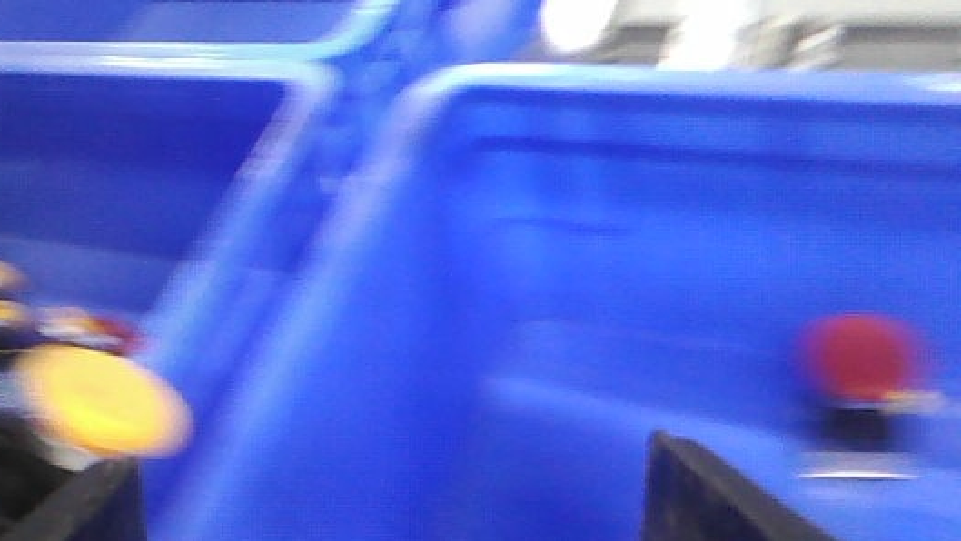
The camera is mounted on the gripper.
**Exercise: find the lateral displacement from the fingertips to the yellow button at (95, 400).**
7.0 cm to the left

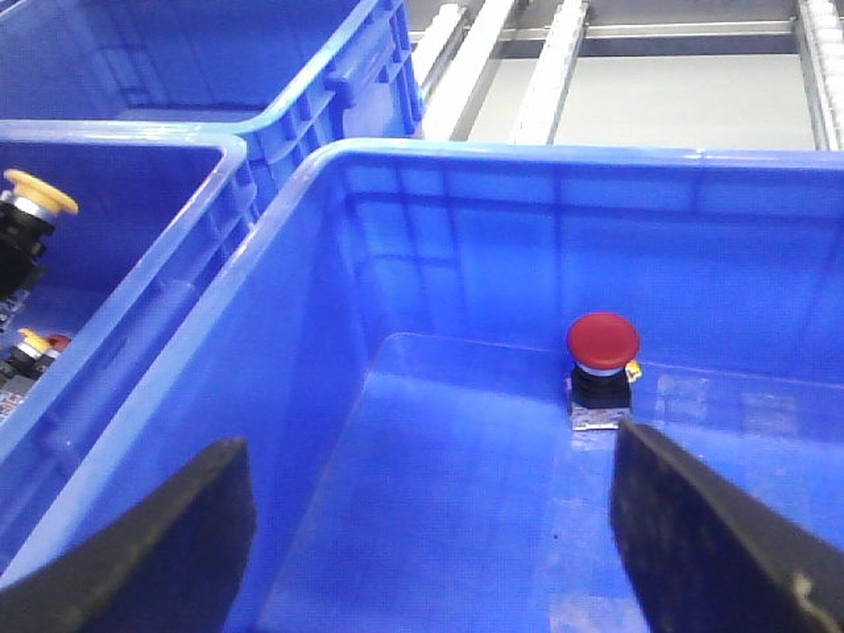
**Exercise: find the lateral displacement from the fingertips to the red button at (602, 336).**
9.6 cm to the right

